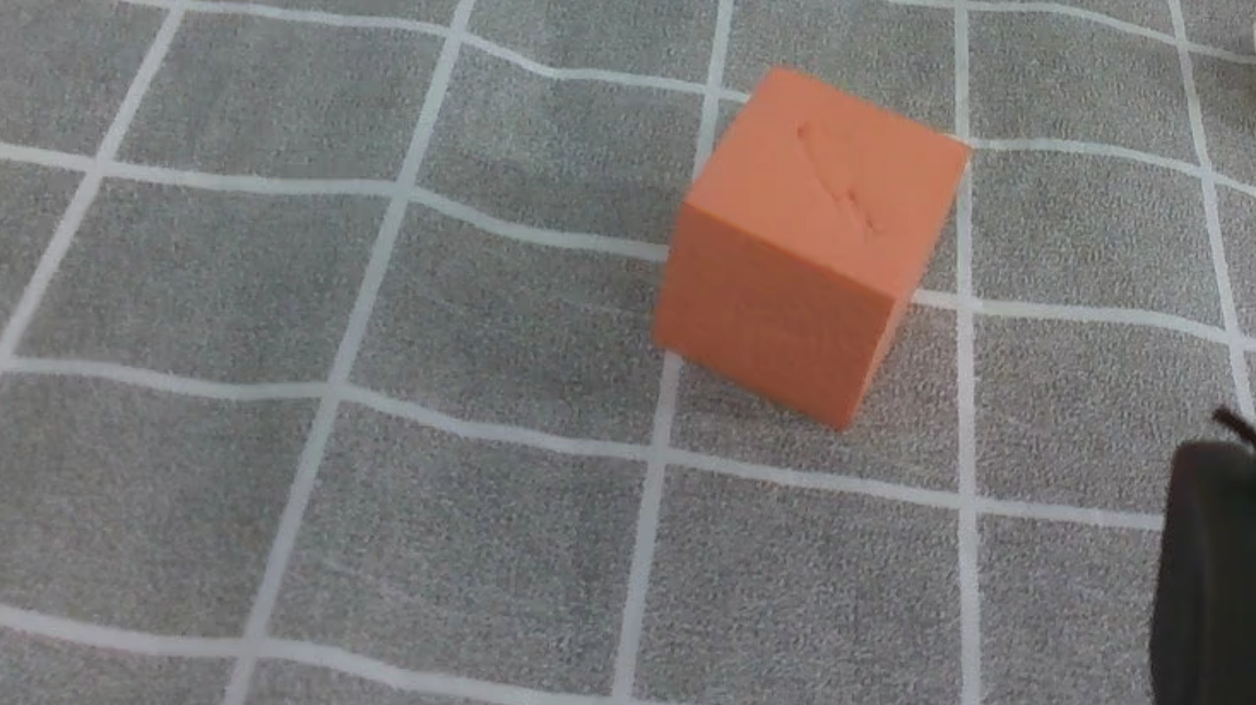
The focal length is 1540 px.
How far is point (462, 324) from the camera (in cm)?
24.1
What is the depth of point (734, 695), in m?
0.208
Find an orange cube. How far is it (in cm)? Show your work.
Pixel: (813, 242)
Endpoints: (738, 381), (866, 101)
Span in the image = √((866 - 738)² + (381 - 101)²) = 308 px
Physical span ≈ 4.8 cm
Distance = focal length · physical span / span in the image = 1540 · 4.8 / 308 = 24.0 cm
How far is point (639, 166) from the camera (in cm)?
27.1
